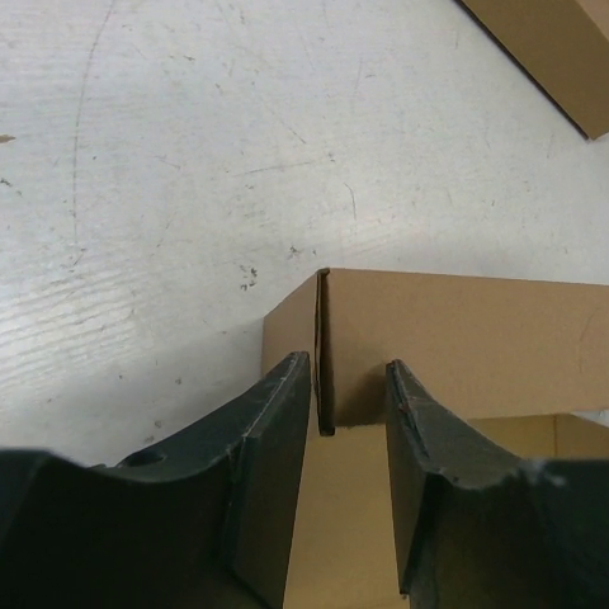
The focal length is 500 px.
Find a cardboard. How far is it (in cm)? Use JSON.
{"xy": [501, 348], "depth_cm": 17.5}
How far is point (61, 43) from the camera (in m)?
0.205
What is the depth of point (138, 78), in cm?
21.9
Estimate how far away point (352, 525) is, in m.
0.246
